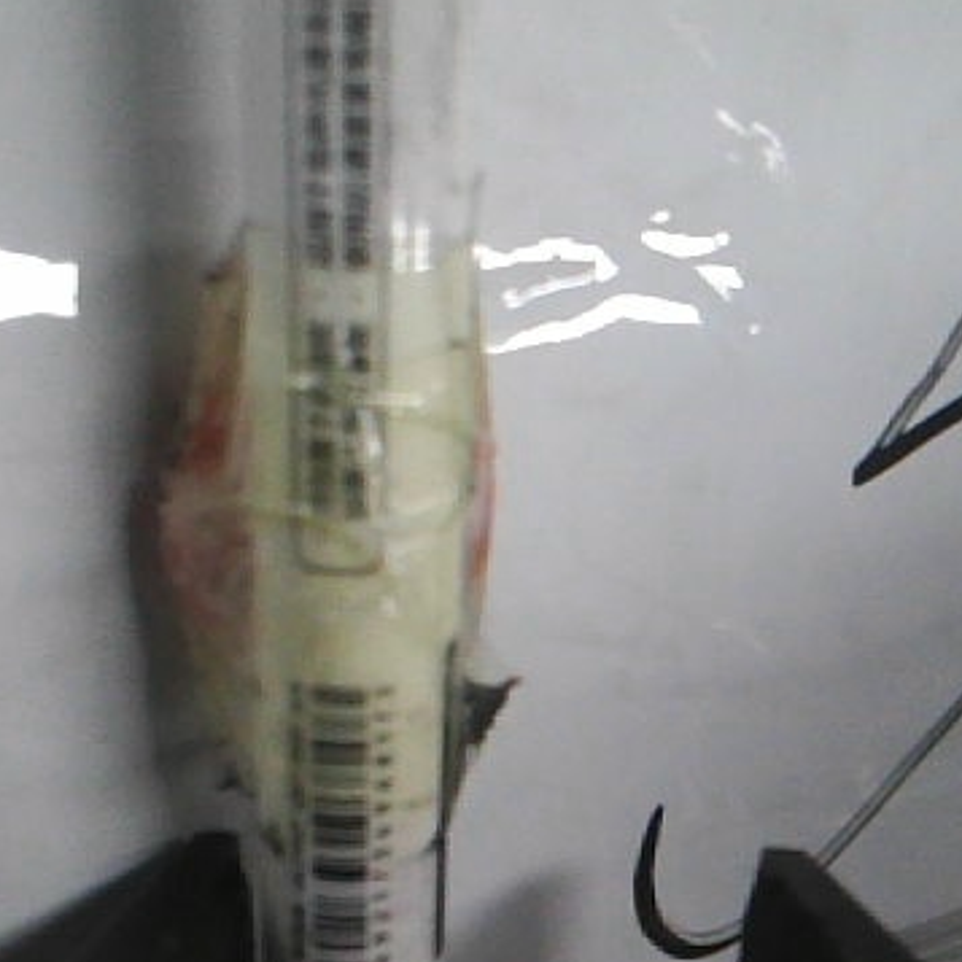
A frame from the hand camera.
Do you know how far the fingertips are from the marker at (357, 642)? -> 35 millimeters
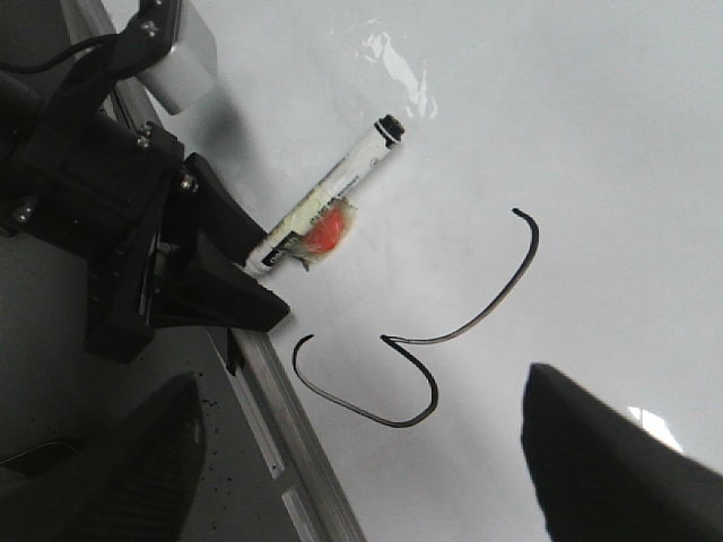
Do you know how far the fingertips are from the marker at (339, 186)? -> 188 millimeters
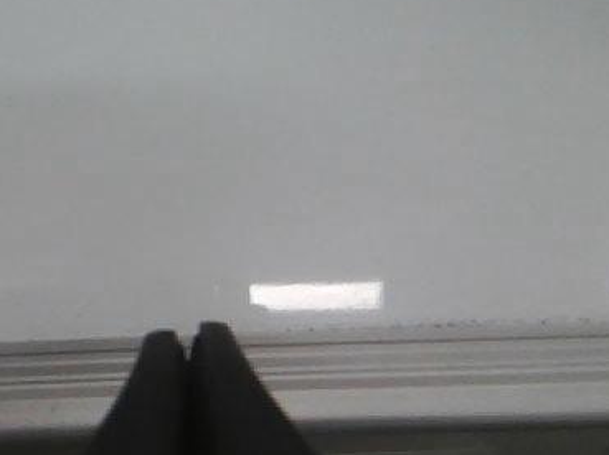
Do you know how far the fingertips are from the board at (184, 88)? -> 86 millimeters
